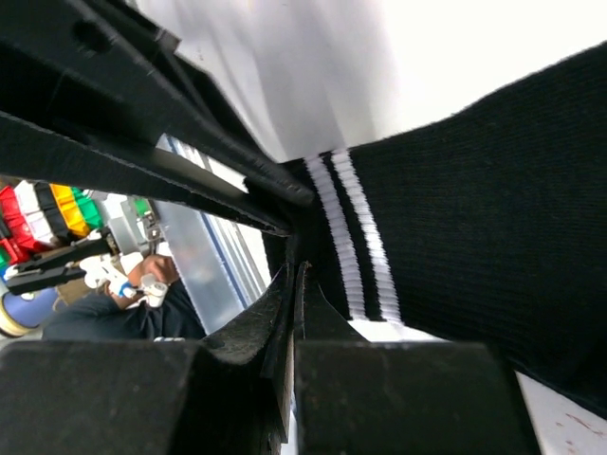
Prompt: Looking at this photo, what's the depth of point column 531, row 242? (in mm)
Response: 89

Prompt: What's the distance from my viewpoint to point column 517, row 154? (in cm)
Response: 9

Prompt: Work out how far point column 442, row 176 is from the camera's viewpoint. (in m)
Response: 0.11

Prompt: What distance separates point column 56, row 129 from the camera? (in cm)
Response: 10

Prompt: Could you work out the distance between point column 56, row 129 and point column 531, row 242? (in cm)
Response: 13

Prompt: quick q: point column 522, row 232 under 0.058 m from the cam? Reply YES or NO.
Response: NO

